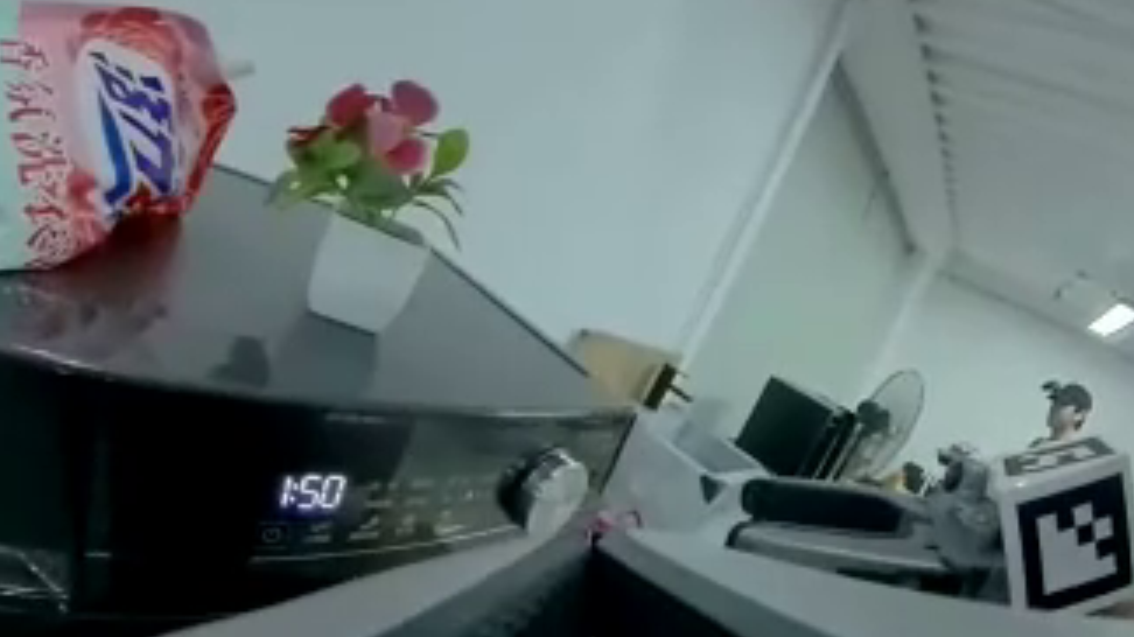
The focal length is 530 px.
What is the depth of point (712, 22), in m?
1.481
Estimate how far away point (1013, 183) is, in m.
3.133
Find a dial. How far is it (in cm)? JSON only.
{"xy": [554, 488], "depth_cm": 35.9}
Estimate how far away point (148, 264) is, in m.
0.257
